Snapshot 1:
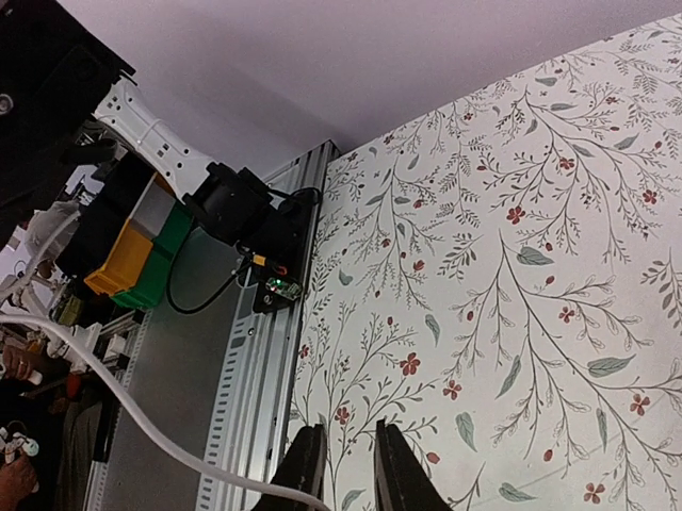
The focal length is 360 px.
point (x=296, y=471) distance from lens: 69 mm
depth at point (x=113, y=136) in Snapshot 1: 395 mm
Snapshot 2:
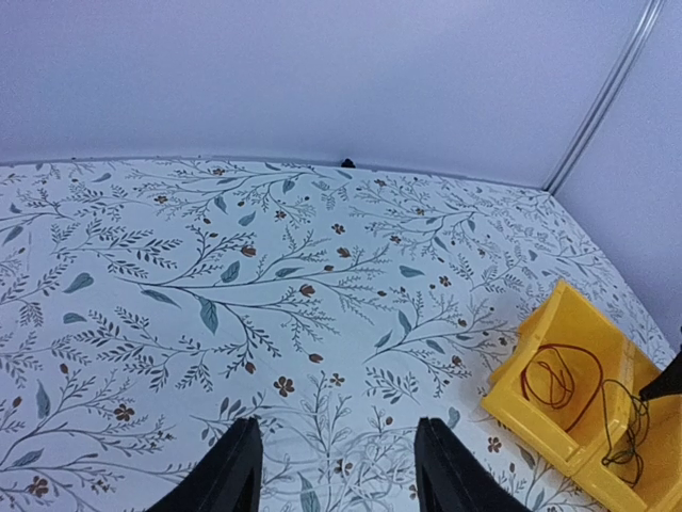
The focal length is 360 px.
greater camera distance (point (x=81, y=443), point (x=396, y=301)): Point (x=396, y=301)
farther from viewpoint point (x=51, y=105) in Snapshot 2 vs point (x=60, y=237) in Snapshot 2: Point (x=51, y=105) in Snapshot 2
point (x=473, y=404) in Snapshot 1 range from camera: 239 mm
